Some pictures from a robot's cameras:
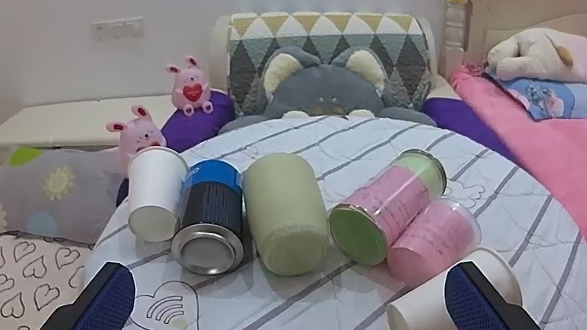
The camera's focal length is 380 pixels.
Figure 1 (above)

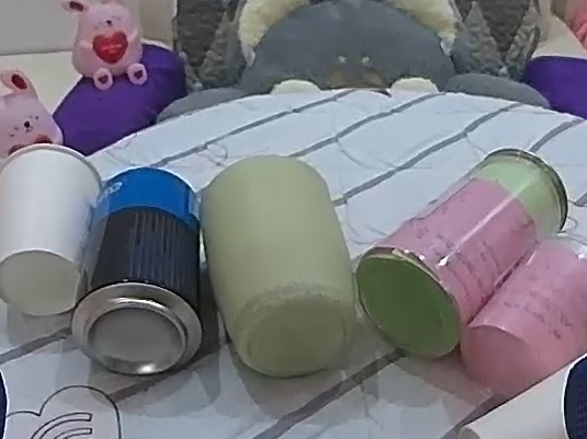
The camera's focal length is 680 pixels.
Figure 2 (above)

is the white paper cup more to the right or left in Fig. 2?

Left

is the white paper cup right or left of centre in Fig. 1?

Left

